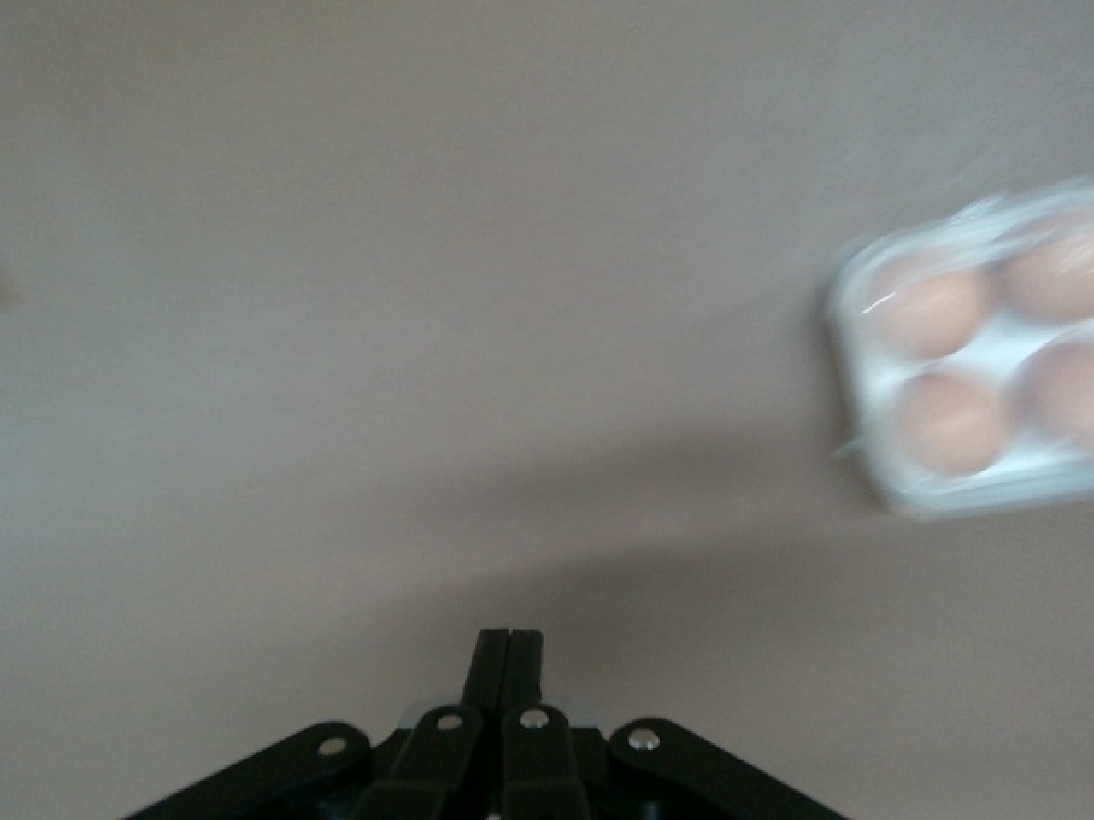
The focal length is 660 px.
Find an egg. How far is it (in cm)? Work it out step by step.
Pixel: (951, 419)
Opposite edges: (953, 371), (953, 475)
Span in pixels = 475 - 371 = 104 px
True span ≈ 3.7 cm
Depth = focal length × true span / span in pixels = 660 × 3.7 / 104 = 23.5 cm
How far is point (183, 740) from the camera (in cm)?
43.3
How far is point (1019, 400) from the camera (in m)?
0.228
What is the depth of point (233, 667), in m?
0.409
